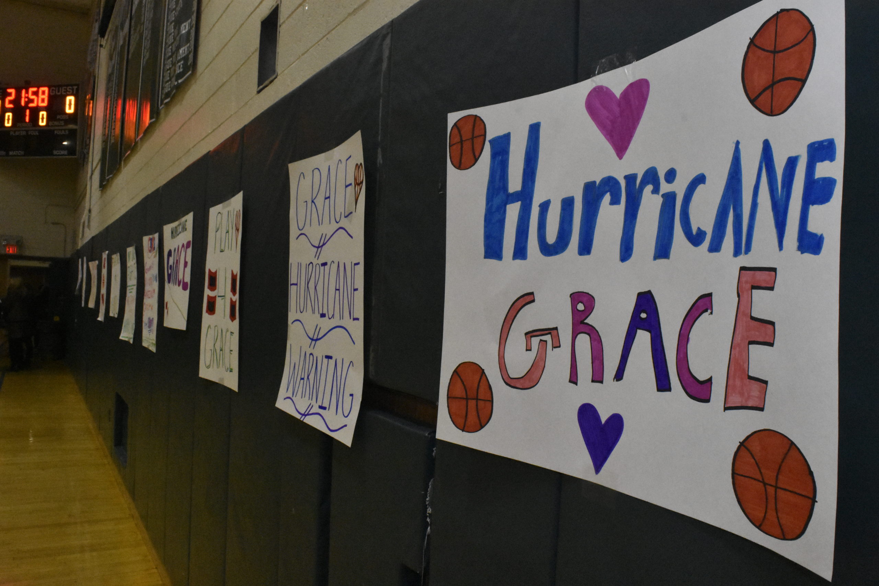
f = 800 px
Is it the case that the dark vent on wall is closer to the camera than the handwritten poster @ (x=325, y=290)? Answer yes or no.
No.
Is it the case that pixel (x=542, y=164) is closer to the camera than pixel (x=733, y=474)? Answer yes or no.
No.
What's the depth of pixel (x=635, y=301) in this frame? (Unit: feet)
4.2 feet.
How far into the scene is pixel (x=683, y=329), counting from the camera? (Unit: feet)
4.0 feet.
